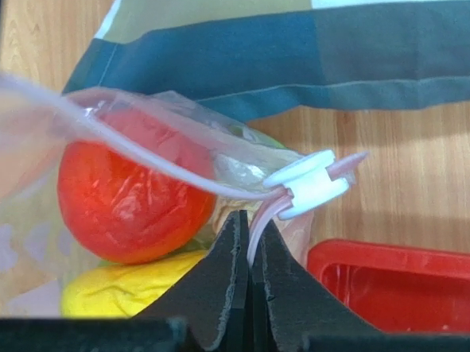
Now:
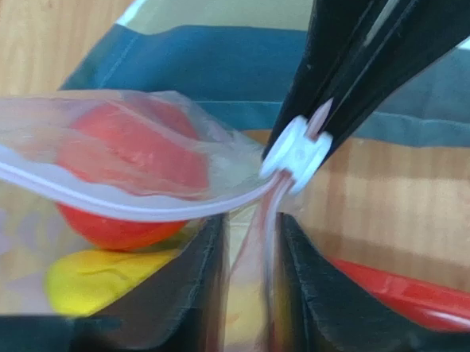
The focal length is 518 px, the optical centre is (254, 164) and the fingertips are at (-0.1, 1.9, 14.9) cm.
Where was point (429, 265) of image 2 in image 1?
[458, 227]
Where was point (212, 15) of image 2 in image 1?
[175, 15]
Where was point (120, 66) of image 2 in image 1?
[104, 80]
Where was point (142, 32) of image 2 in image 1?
[120, 42]
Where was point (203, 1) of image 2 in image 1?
[165, 1]
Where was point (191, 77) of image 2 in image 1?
[172, 80]
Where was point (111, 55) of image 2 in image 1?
[95, 70]
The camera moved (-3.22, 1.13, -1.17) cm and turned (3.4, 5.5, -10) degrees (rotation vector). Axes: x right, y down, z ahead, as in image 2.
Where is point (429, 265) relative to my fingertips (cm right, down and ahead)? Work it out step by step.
Match in image 1: (458, 227)
Lens distortion: small
Without the rotation = (458, 227) rotated by (-3.4, -5.5, 10) degrees = (388, 286)
Shift in x = 388 − 429 = -41 px
Pixels from centre = 388 − 254 = 134 px
Depth = (focal length × move right − pixels from centre × move ahead) / shift = (518 × (-3.22) − 134 × (-1.17)) / (-41) = (-1667.96 − (-156.78)) / (-41) = -1511.18 / (-41) = 36.9 cm
Right of the camera = (x − centre x) × depth / focal length = (429 − 254) × 36.9 / 518 = 12.5 cm
Down from the camera = (y − centre y) × depth / focal length = (265 − 164) × 36.9 / 518 = 7.2 cm
Offset = (right, down, depth) − fingertips = (12.5, 7.2, 36.9) − (-0.1, 1.9, 14.9) = (12.6, 5.3, 22.0) cm
Between the fingers? no
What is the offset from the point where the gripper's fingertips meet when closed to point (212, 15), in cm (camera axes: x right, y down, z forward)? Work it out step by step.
Match in image 1: (175, 15)
Lens distortion: small
Without the rotation = (175, 15) rotated by (-3.4, -5.5, 10) degrees = (150, 30)
Shift in x = 150 − 212 = -62 px
Pixels from centre = 150 − 254 = -104 px
Depth = (focal length × move right − pixels from centre × move ahead) / shift = (518 × (-3.22) − (-104) × (-1.17)) / (-62) = (-1667.96 − 121.68) / (-62) = -1789.64 / (-62) = 28.9 cm
Right of the camera = (x − centre x) × depth / focal length = (212 − 254) × 28.9 / 518 = -2.3 cm
Down from the camera = (y − centre y) × depth / focal length = (15 − 164) × 28.9 / 518 = -8.3 cm
Offset = (right, down, depth) − fingertips = (-2.3, -8.3, 28.9) − (-0.1, 1.9, 14.9) = (-2.2, -10.2, 14.0) cm
Between the fingers? no
